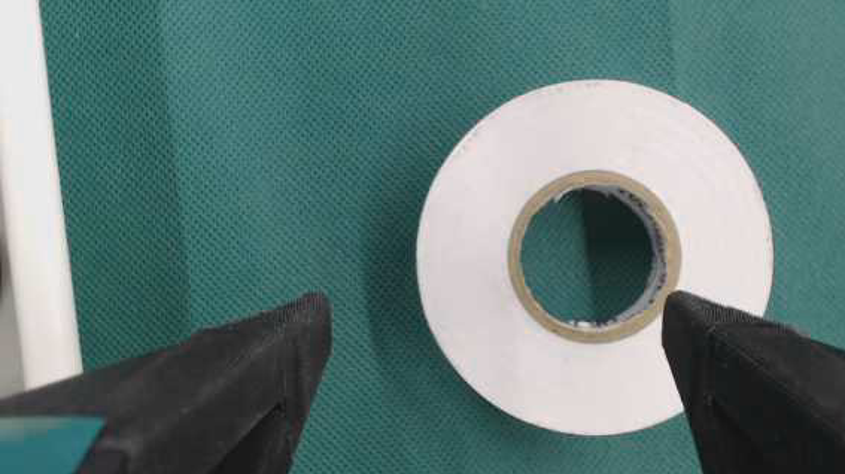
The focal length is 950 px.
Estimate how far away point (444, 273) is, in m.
0.201
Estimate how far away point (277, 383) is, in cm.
14.2
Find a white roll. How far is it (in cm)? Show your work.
Pixel: (623, 140)
Edges: (476, 388), (703, 116)
Apparent size = √((703 − 476)² + (388 − 116)²) = 354 px
Actual size ≈ 7.5 cm
Depth = focal length × actual size ÷ apparent size = 950 × 7.5 ÷ 354 = 20.1 cm
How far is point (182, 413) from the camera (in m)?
0.109
